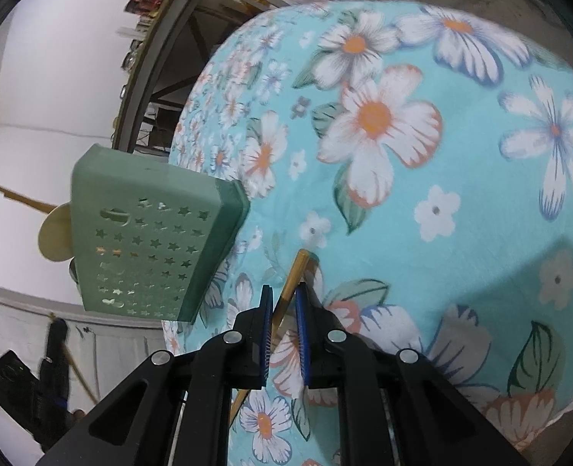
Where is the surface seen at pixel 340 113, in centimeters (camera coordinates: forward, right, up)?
(11.2, 2.9, 6.3)

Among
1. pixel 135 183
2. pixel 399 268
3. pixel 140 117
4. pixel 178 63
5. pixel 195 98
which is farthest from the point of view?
pixel 178 63

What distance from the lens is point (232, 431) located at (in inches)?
6.06

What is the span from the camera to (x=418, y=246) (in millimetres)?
74

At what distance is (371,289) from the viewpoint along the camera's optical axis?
0.087 meters

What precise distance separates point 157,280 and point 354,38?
0.257m

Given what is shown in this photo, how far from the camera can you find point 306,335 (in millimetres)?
83

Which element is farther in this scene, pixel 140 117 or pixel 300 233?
pixel 140 117

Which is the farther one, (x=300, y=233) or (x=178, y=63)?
(x=178, y=63)

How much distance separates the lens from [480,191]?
57 mm

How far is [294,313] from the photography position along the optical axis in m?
0.123

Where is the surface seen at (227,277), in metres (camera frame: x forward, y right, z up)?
(0.194, -0.051, -0.038)

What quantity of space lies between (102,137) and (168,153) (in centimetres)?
117.1

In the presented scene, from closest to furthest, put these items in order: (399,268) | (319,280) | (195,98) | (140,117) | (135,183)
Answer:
(399,268), (319,280), (135,183), (195,98), (140,117)

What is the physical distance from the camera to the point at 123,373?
1093mm

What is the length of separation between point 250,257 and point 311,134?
0.301 feet

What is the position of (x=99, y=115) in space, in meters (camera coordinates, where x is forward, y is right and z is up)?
(1.491, -1.773, 1.128)

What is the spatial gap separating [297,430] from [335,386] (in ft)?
0.239

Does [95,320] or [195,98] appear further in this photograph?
[95,320]

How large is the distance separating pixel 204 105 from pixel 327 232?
40.5 cm

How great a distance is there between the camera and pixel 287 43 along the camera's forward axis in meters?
0.166

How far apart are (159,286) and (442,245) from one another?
0.772ft

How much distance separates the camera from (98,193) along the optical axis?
125 millimetres
